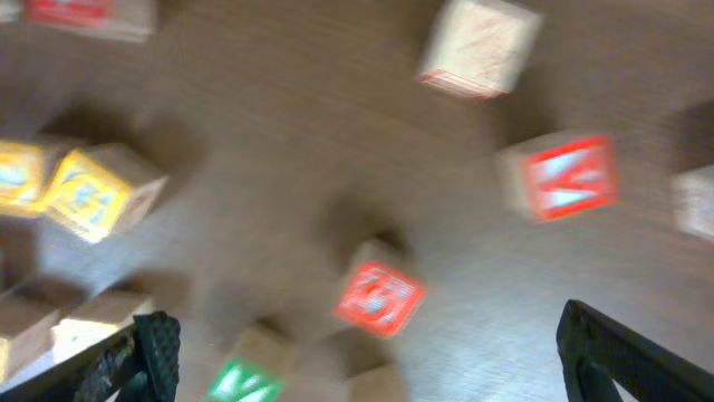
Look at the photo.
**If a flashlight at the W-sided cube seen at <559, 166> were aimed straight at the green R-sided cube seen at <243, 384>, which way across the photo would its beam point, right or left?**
Left

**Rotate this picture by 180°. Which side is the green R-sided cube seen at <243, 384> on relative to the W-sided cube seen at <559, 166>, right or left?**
Right

